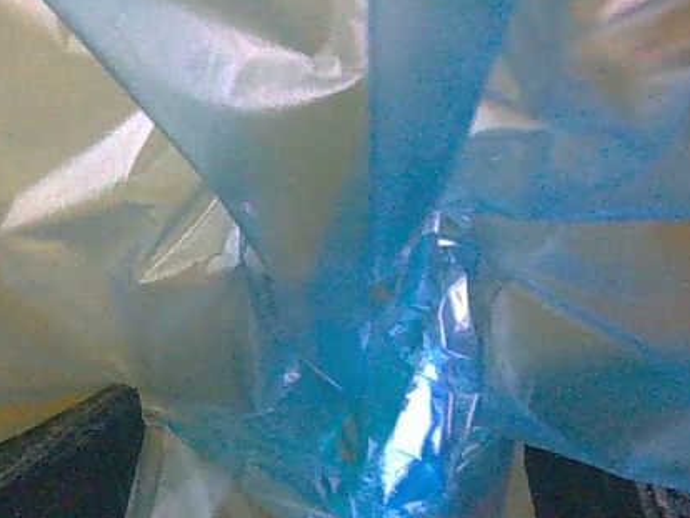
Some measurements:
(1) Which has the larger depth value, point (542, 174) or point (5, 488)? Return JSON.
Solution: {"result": "point (542, 174)"}
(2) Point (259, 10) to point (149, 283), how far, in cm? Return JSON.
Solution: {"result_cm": 7.5}
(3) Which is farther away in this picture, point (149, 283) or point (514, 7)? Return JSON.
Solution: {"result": "point (514, 7)"}
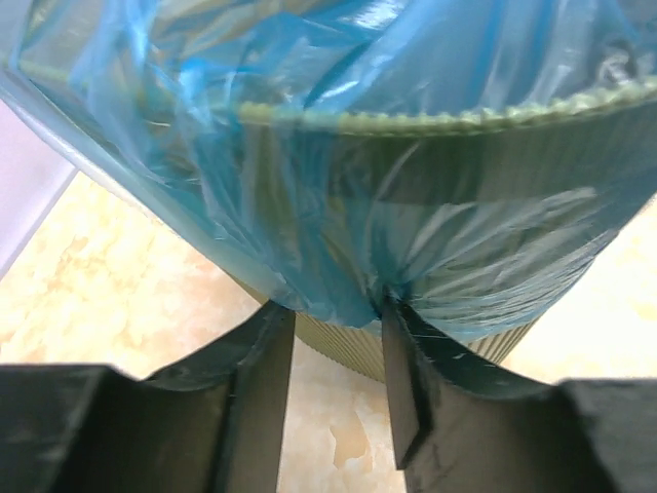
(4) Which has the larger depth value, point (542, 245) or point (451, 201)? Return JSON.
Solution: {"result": "point (542, 245)"}
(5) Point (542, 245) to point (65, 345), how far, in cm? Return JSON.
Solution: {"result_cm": 46.9}
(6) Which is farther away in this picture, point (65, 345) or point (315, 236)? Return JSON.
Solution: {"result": "point (65, 345)"}
